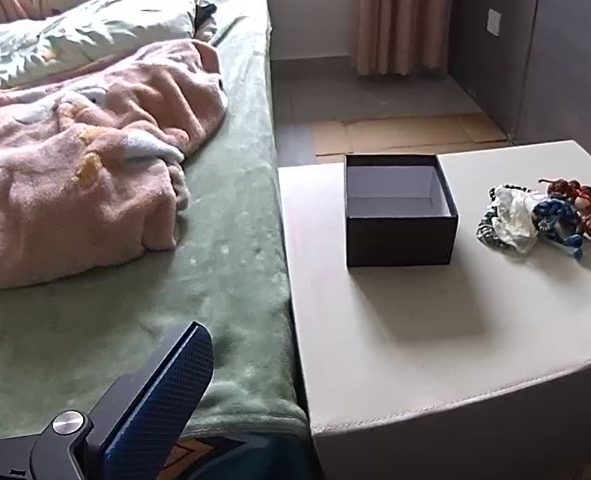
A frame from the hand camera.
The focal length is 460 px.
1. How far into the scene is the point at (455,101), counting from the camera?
68.9 inches
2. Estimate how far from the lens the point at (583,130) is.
40.6 inches
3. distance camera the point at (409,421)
12.4 inches
